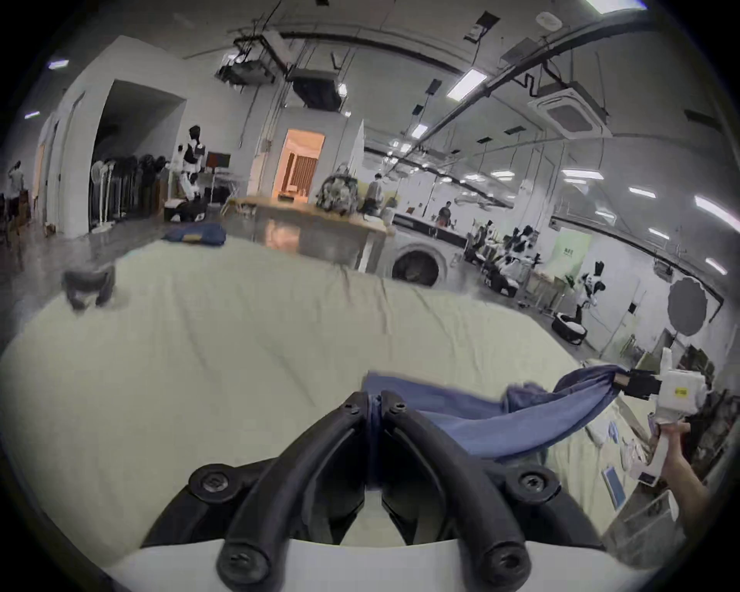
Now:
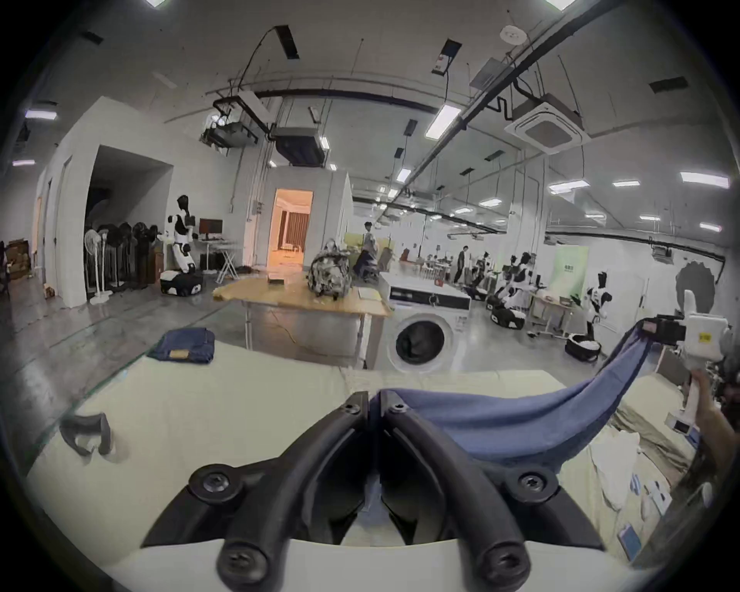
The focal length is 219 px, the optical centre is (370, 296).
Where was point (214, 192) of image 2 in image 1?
[225, 127]
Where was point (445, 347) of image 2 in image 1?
[438, 279]
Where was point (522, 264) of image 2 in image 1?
[523, 235]
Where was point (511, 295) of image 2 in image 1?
[508, 263]
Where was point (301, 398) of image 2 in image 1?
[305, 276]
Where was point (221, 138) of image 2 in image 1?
[238, 75]
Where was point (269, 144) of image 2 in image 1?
[286, 84]
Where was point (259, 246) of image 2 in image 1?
[264, 183]
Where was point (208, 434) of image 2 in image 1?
[213, 288]
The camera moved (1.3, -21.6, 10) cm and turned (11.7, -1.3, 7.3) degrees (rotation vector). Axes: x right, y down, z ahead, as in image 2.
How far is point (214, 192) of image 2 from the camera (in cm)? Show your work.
Same point in image 1: (225, 127)
Lens distortion: too large to triangulate
Depth ≈ 415.3 cm
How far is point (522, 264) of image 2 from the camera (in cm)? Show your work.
Same point in image 1: (523, 235)
Lens distortion: too large to triangulate
Depth ≈ 371.1 cm
